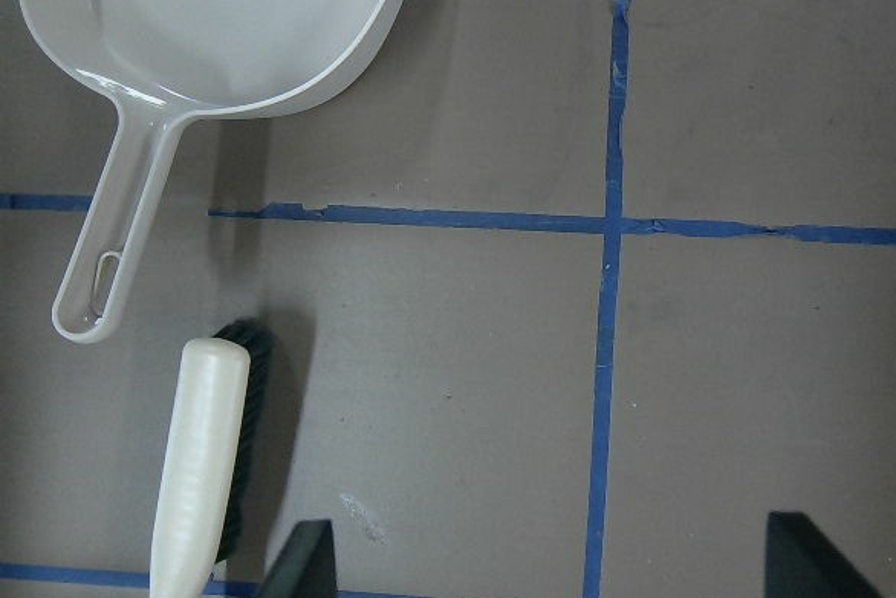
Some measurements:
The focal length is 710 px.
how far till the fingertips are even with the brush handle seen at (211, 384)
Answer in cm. 22.8 centimeters.
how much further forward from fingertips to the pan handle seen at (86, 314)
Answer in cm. 20.5 centimeters.
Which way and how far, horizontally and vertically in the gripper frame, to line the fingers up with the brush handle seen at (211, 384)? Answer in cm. 16.7 centimeters left, 2.7 centimeters down.
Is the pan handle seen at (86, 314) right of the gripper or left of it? Left.
